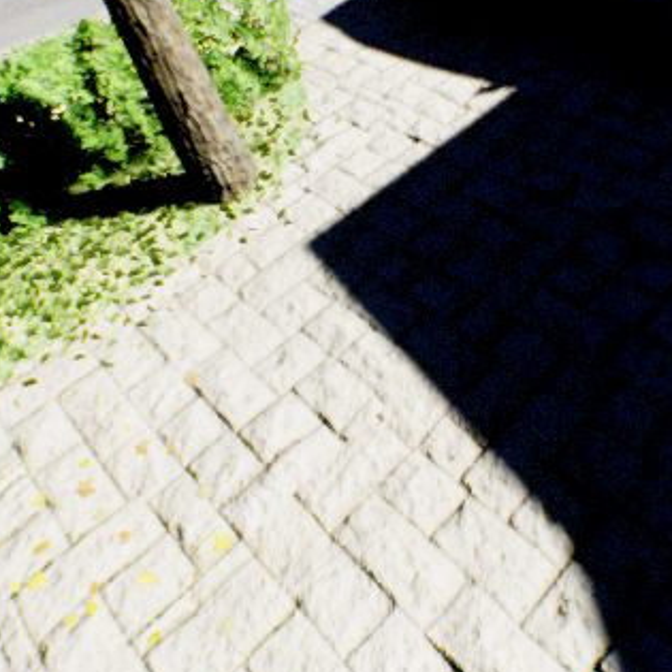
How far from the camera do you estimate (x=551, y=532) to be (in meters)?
4.05

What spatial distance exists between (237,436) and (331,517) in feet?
3.01

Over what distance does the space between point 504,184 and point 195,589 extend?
155 inches

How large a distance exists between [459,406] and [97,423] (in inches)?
102

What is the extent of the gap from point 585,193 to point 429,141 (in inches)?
66.5

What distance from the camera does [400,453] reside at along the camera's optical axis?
456 cm

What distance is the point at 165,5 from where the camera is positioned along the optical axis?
5331 mm

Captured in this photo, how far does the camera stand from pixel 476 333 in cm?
499

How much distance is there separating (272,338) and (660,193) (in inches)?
136

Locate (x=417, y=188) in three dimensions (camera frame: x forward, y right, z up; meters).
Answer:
(6.14, 0.76, 1.38)

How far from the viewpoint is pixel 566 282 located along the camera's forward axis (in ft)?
16.7

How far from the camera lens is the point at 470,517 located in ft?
13.8

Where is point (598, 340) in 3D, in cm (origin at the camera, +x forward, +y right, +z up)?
(472, 185, -1)

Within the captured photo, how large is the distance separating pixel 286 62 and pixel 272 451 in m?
5.30

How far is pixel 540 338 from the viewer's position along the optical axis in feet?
15.9

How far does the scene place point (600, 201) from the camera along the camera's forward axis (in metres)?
5.53

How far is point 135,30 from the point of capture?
5.33 meters

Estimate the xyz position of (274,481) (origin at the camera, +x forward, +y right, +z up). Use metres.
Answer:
(4.66, -0.37, -0.87)

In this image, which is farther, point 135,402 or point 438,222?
point 438,222

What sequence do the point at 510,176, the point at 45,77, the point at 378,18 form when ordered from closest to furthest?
the point at 510,176 → the point at 45,77 → the point at 378,18

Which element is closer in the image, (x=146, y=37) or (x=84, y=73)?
(x=146, y=37)

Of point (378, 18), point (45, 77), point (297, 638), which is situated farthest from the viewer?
point (378, 18)
